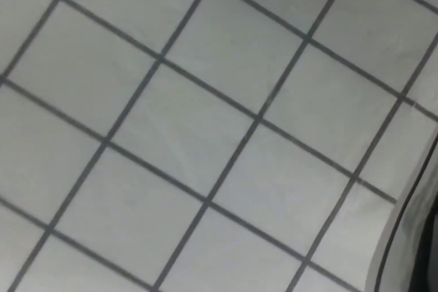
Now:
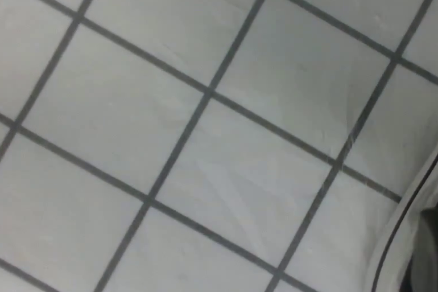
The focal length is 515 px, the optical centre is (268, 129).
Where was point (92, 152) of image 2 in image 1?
[62, 101]
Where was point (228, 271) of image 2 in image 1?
[167, 201]
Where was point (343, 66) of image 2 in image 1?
[266, 43]
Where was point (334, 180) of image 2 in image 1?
[255, 130]
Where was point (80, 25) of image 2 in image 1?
[60, 2]
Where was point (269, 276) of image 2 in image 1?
[199, 204]
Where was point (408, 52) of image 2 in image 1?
[317, 34]
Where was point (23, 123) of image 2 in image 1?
[8, 77]
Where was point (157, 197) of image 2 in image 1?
[113, 139]
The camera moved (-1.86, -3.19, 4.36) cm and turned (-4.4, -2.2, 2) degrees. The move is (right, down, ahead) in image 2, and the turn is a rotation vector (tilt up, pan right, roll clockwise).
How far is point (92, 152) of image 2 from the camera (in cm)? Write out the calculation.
Match in image 1: (62, 101)
Lens distortion: small
Without the rotation = (62, 101) rotated by (4.4, 2.2, -2) degrees = (82, 69)
Shift in y = 69 − 152 = -83 px
Pixels from centre = 69 − 129 = -60 px
Depth = (focal length × move down − pixels from centre × move ahead) / shift = (515 × (-3.19) − (-60) × 4.36) / (-83) = (-1642.85 − (-261.6)) / (-83) = -1381.25 / (-83) = 16.6 cm
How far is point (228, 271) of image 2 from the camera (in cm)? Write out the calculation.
Match in image 1: (167, 201)
Lens distortion: small
Without the rotation = (167, 201) rotated by (4.4, 2.2, -2) degrees = (190, 164)
Shift in y = 164 − 271 = -107 px
Pixels from centre = 164 − 129 = 35 px
Depth = (focal length × move down − pixels from centre × move ahead) / shift = (515 × (-3.19) − 35 × 4.36) / (-107) = (-1642.85 − 152.6) / (-107) = -1795.45 / (-107) = 16.8 cm
